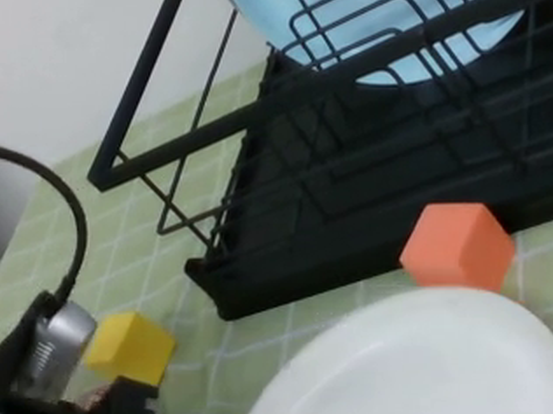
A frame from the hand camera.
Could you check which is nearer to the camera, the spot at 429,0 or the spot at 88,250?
The spot at 429,0

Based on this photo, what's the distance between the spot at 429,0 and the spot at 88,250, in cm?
32.9 cm

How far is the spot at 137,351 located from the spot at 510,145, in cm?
25.4 cm

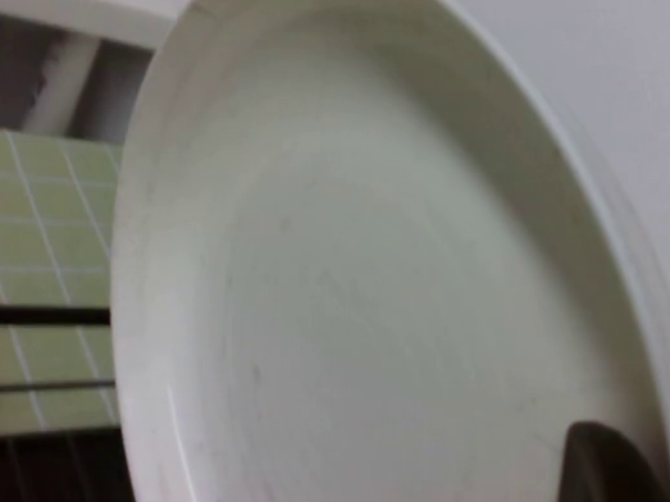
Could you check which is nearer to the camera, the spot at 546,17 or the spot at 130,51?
The spot at 546,17

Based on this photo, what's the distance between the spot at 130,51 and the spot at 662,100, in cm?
53.7 cm

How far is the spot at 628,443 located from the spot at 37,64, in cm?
75.9 cm

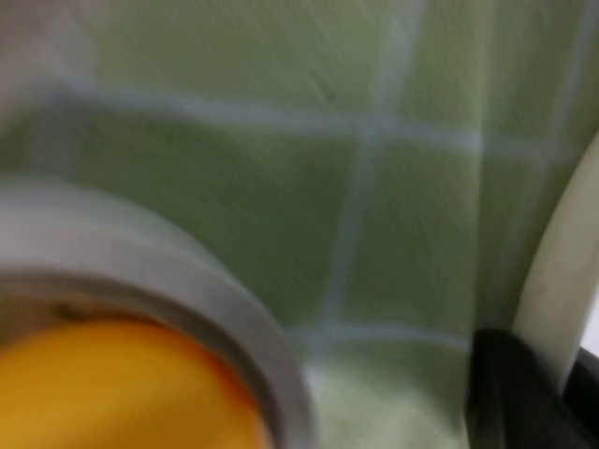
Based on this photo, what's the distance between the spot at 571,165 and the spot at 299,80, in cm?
5.5 cm

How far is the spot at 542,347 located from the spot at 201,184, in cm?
6.6 cm

